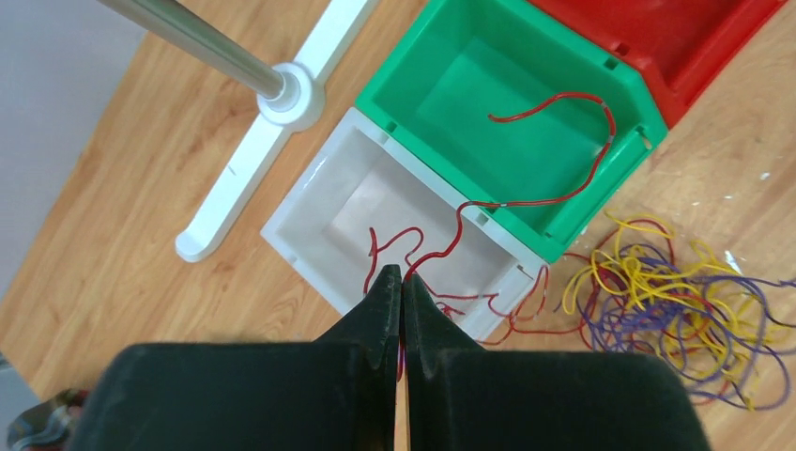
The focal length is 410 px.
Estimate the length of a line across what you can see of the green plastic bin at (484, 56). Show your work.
Actual span ≈ 18.1 cm
Opposite edges: (415, 22), (616, 188)
Span in the image = √((616 - 415)² + (188 - 22)²) = 261 px
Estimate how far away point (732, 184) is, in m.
0.291
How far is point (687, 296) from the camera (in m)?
0.261
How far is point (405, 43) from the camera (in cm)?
28.1
